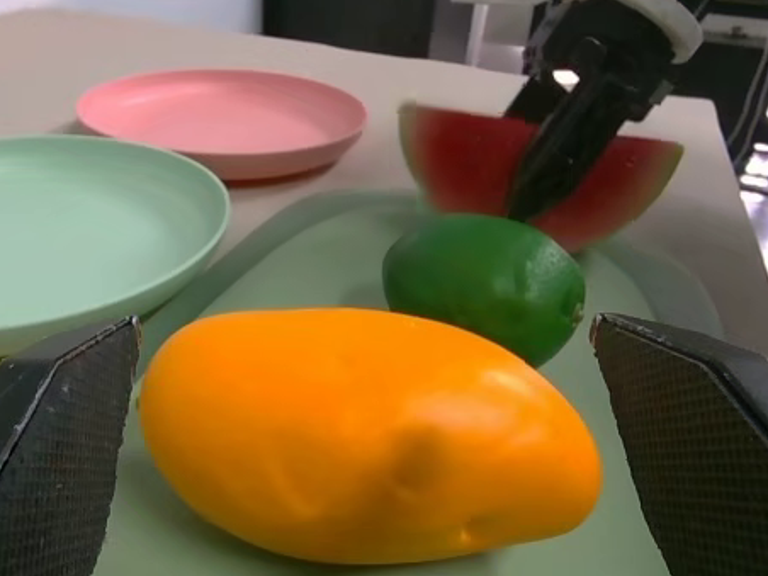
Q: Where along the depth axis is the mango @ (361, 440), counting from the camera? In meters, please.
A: about 0.139 m
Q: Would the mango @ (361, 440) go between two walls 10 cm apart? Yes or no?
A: yes
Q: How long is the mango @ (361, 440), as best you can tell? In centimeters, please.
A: about 10.4 cm
